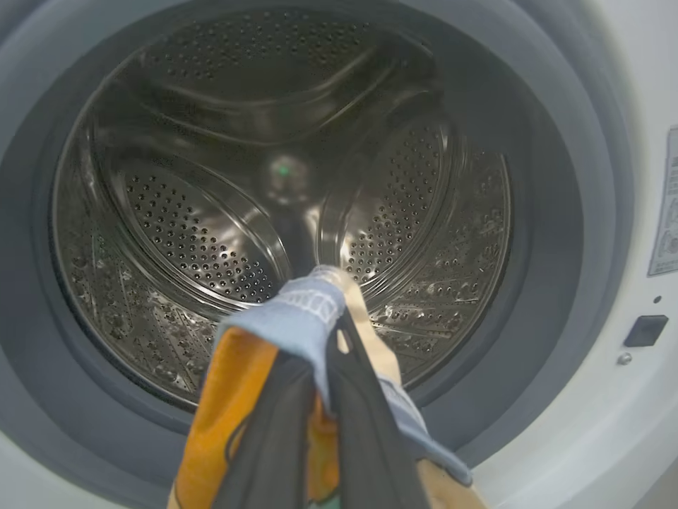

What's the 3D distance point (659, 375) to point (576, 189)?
~146mm.
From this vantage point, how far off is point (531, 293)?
~189mm.
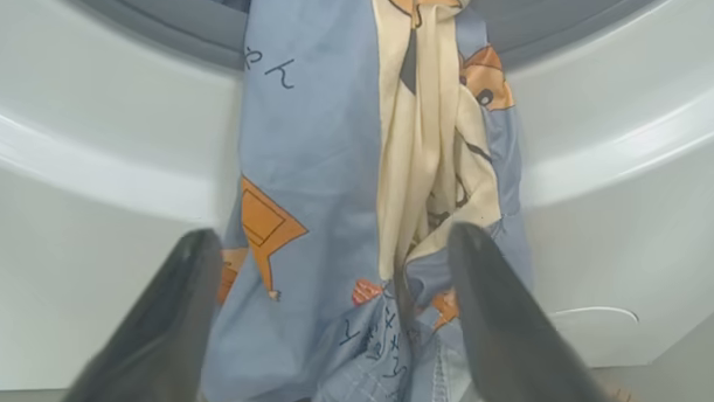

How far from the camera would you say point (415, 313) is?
~242mm.
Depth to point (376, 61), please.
~197mm.
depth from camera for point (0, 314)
~314mm.
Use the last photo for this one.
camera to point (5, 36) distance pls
~194mm.
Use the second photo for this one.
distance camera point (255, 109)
~195mm.
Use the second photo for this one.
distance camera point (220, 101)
~229mm.
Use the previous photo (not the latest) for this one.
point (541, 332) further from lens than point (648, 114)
Yes.
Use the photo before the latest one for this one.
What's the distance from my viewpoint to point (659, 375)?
~198mm.
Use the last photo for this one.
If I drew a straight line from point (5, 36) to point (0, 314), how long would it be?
~184mm.
